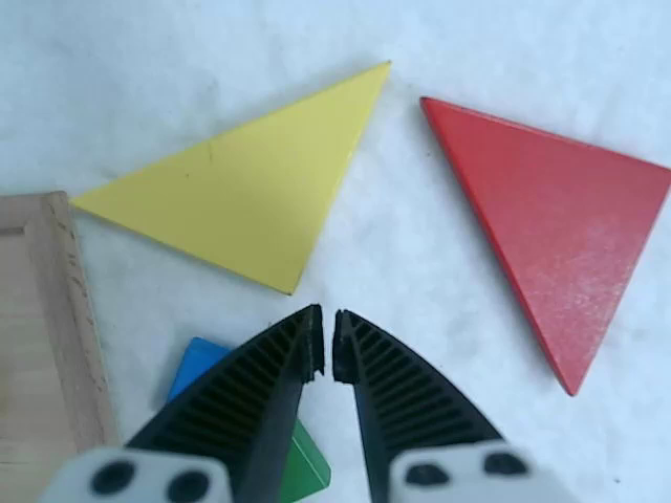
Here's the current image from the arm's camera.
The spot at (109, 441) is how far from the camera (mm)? Somewhere near 164 mm.
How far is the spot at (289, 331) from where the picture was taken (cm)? 12.0 cm or so.
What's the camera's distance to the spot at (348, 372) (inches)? 4.4 in or so.
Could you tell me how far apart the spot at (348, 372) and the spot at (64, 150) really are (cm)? Roughly 10.6 cm.
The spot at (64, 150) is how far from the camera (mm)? I'd estimate 142 mm.
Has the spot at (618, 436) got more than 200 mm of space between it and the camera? Nope.
